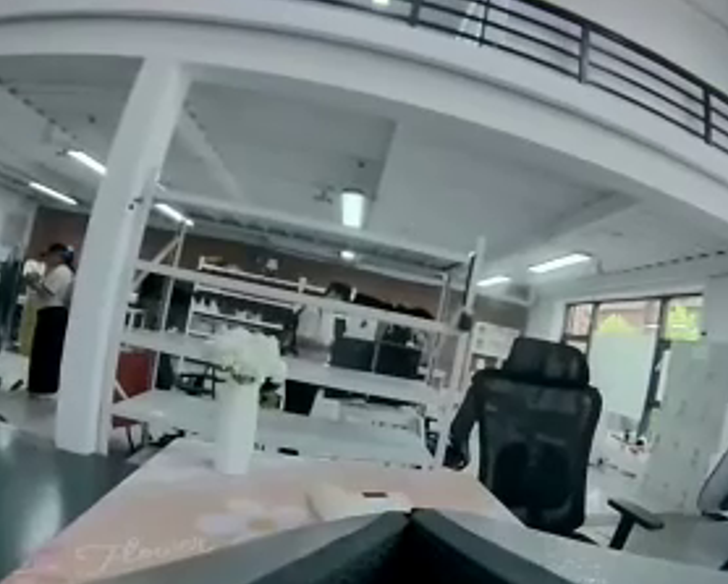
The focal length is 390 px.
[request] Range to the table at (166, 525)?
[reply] That's 0.46 metres.
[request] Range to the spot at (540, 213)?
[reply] That's 3.65 metres.
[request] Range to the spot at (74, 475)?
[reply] That's 1.74 metres.
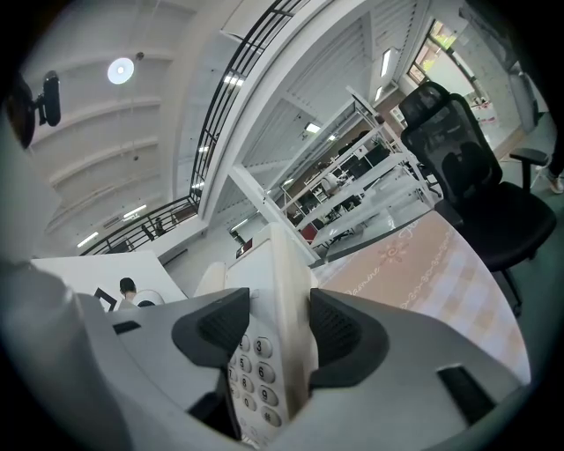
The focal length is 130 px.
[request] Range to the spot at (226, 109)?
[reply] That's 1.94 metres.
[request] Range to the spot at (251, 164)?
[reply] That's 3.21 metres.
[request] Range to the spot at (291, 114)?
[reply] That's 2.32 metres.
